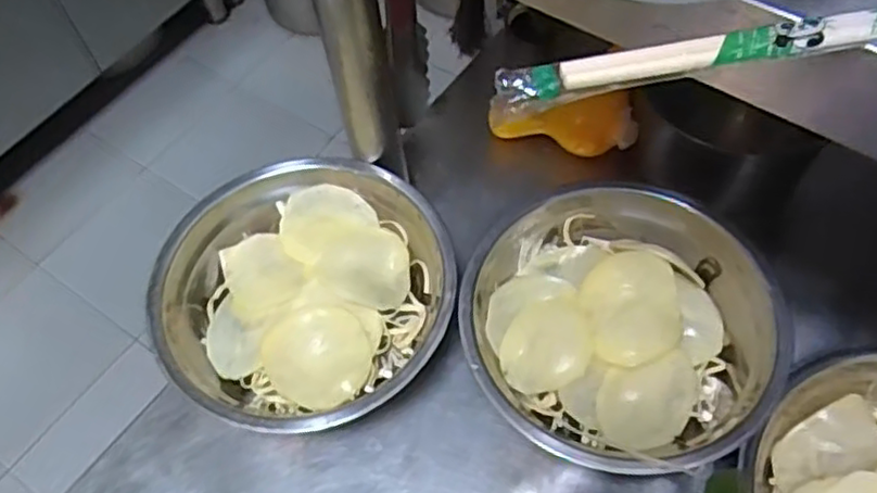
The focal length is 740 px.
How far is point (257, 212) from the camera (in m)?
0.454
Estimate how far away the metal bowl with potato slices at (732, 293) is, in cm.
47.2
